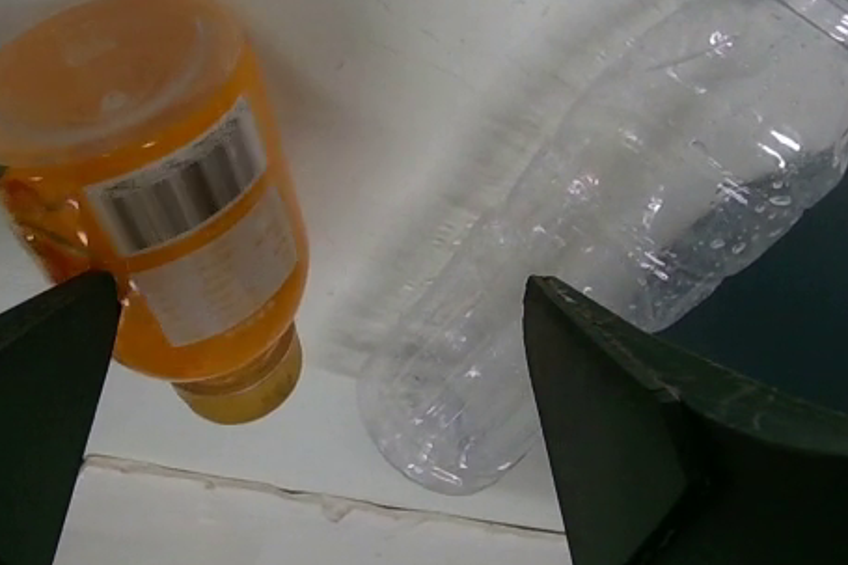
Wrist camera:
(1) Can you see if the orange bottle @ (142, 192) is left of the fingertips?
Solution: Yes.
(2) How far in the gripper's pointing direction does the orange bottle @ (142, 192) lie beyond the fingertips in centimetres?
Solution: Around 0.6 cm forward.
